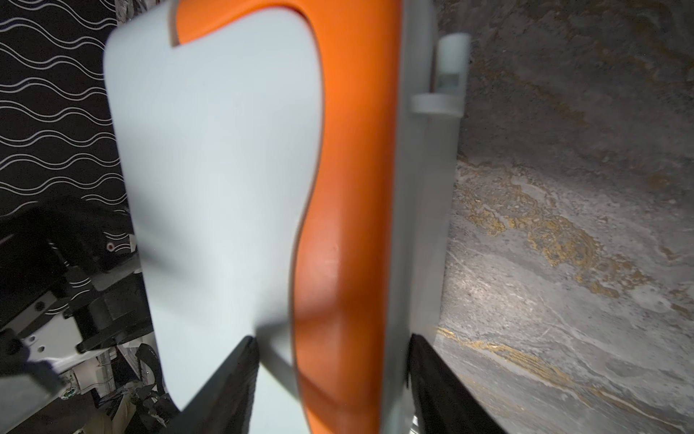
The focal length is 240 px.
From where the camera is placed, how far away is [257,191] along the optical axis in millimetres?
77

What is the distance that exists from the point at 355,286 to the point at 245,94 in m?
0.062

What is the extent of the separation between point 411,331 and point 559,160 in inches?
5.74

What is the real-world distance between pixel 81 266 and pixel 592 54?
356 mm

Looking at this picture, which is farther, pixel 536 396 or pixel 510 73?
pixel 536 396

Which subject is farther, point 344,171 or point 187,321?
point 187,321

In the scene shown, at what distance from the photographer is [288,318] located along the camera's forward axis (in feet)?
0.287

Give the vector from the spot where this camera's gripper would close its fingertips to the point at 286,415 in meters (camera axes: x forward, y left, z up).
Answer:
(0.001, 0.020, -0.024)

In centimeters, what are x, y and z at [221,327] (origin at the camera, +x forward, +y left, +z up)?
(11.0, 5.2, -4.9)

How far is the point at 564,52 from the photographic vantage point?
0.144 meters

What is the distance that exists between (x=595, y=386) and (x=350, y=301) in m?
0.211

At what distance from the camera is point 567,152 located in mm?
151

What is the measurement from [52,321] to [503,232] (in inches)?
19.71

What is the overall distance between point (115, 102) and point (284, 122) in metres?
0.099

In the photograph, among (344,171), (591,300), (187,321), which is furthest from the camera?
(591,300)

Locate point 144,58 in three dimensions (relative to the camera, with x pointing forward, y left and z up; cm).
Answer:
(9.3, 7.4, 5.5)

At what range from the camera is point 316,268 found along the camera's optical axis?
77mm

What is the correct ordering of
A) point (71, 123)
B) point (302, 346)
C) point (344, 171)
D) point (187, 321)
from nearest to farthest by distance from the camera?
1. point (344, 171)
2. point (302, 346)
3. point (187, 321)
4. point (71, 123)

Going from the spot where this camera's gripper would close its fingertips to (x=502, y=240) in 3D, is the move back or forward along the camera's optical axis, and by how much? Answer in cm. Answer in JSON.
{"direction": "forward", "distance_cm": 8.2}

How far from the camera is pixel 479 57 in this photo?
16.6 cm

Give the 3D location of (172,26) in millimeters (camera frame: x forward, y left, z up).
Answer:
(83, 56, 59)

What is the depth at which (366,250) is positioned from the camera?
0.070m

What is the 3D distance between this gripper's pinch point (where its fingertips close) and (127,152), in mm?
127

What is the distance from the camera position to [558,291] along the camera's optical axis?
0.165m

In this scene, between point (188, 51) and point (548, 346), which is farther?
point (548, 346)

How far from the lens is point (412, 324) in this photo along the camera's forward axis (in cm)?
9.6

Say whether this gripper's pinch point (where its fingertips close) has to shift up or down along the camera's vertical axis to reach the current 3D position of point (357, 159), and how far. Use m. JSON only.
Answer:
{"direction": "up", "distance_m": 0.063}
